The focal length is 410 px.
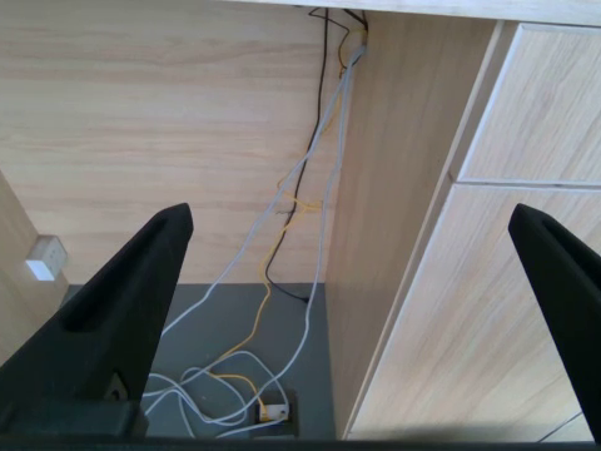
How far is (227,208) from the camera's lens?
0.99m

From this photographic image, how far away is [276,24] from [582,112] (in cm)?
53.0

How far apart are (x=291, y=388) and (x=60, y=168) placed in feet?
2.36

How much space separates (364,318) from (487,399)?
0.24 m

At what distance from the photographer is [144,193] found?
3.149 ft

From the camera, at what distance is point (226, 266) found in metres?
1.14

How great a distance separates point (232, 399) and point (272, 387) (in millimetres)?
98

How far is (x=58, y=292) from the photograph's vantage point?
3.566 feet

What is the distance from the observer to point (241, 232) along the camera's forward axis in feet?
3.43

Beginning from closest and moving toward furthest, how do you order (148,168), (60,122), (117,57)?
1. (117,57)
2. (60,122)
3. (148,168)

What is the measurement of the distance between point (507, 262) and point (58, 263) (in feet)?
3.34

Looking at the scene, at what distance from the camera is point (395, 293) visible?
19.32 inches

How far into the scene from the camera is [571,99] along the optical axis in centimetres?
30.4

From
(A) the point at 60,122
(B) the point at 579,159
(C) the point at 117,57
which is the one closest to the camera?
(B) the point at 579,159

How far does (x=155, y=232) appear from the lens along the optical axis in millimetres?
114

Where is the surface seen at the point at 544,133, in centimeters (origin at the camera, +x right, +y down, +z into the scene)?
(19.7, -7.4, 32.5)

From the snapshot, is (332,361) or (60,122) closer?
(60,122)

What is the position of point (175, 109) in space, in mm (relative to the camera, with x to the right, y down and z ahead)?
(-237, -220, 814)

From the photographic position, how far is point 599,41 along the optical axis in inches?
10.64

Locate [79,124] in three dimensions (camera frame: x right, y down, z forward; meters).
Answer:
(-0.428, -0.195, 0.833)

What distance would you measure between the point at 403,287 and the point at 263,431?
673 mm

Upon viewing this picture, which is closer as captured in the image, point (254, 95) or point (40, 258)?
point (254, 95)

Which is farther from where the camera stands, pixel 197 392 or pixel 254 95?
pixel 197 392
